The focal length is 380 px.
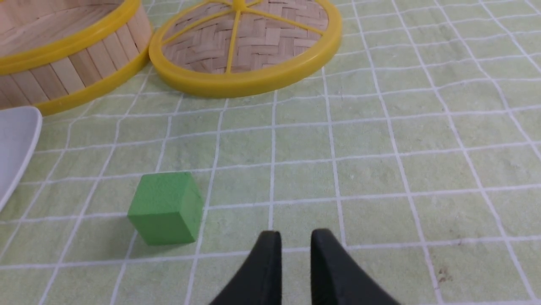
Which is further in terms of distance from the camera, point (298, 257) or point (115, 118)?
point (115, 118)

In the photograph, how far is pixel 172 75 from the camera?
39.1 centimetres

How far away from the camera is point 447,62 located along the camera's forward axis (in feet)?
1.218

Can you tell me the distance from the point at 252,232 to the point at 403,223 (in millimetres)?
99

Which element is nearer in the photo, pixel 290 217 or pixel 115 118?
pixel 290 217

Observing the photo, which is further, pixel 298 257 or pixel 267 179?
pixel 267 179

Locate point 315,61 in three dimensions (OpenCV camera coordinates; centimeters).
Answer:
(3.7, -9.8, 38.3)

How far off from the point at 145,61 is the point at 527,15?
42.5cm

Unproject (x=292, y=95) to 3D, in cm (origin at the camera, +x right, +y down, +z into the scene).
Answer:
(1.3, -6.1, 36.4)

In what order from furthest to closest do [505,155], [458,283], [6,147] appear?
[6,147] → [505,155] → [458,283]

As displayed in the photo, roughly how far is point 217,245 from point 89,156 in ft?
0.533

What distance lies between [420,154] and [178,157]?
0.194 meters

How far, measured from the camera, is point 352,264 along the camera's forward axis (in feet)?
0.302

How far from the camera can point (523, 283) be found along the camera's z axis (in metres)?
0.212

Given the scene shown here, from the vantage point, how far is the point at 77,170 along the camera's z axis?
32.8cm

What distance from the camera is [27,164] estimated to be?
31.3 centimetres

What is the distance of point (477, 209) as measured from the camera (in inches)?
9.85

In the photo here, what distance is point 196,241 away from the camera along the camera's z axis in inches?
10.22

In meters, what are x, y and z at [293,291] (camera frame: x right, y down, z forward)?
(0.009, 0.077, 0.225)

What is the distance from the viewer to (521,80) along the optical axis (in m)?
0.338

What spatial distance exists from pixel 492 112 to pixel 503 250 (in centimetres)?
13.2

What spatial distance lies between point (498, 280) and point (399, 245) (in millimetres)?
55

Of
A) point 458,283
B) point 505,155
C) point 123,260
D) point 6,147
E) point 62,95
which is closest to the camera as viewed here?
point 458,283
